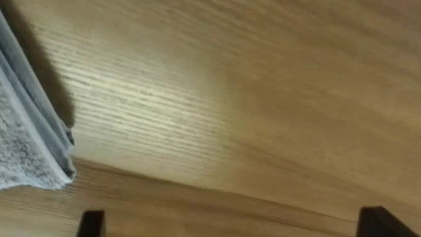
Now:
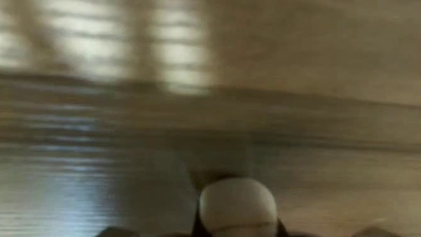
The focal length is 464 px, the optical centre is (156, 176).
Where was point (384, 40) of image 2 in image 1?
[324, 205]
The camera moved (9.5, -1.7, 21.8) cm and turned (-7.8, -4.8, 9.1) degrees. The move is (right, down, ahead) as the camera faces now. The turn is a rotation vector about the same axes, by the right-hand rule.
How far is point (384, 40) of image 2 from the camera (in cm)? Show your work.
Match in image 1: (324, 205)
Lens distortion: small
Corrected for the turn = (324, 205) rotated by (7.8, 4.8, -9.1) degrees = (368, 111)
Disparity in y = 111 - 40 = 71 px
Pixels from centre = 111 - 176 = -65 px
Depth = (focal length × move down - pixels from centre × move ahead) / disparity = (464 × (-1.7) - (-65) × 21.8) / 71 = (-788.8 - (-1417)) / 71 = 628.2 / 71 = 8.8 cm
